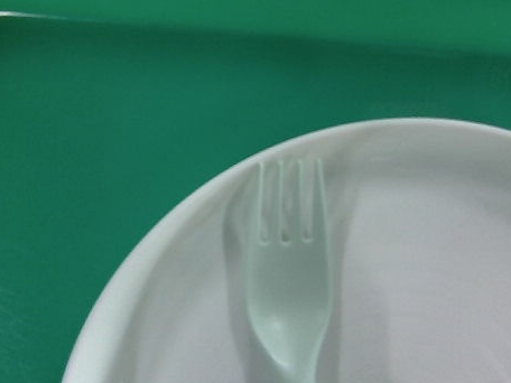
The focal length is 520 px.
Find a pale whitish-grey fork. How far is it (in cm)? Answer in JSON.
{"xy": [288, 281], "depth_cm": 14.5}
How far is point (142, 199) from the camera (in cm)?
15.4
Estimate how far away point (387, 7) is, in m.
0.137
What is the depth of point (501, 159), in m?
0.142
